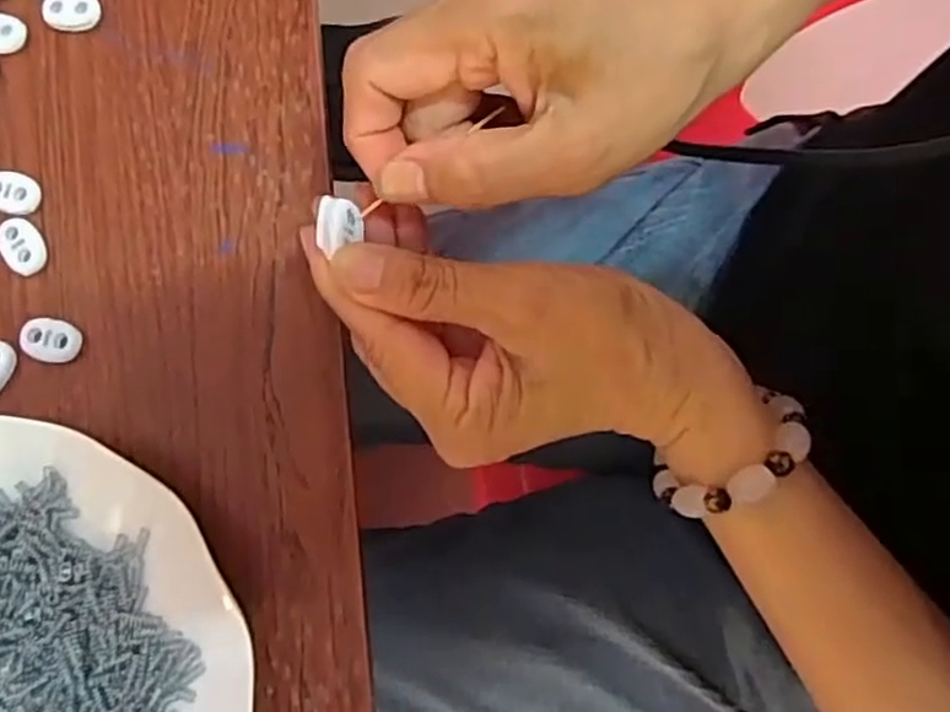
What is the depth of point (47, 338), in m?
0.290
